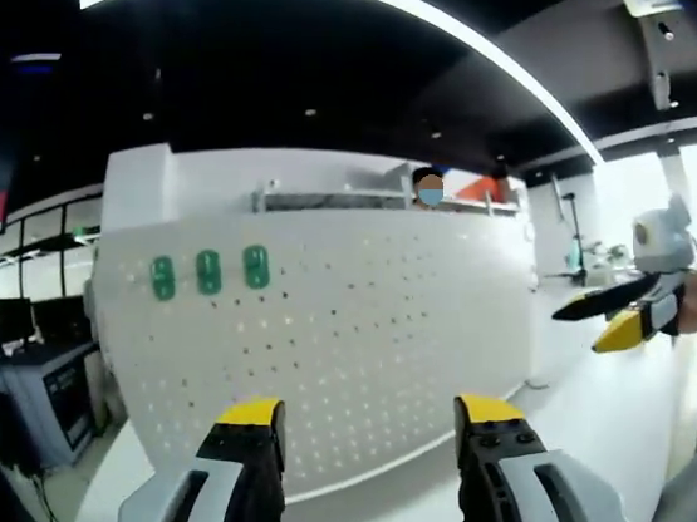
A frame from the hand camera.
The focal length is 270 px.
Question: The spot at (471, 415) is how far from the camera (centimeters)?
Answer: Roughly 7.9 centimeters.

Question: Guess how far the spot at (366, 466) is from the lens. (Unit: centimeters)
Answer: 29.2 centimeters from the camera.

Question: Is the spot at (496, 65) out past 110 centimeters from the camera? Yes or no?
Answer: Yes.

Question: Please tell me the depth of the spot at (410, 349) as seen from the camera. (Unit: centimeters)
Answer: It's 33.5 centimeters away.

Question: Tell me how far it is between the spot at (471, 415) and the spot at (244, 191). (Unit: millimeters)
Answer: I get 2823 millimeters.

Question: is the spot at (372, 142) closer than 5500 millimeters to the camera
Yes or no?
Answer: Yes.

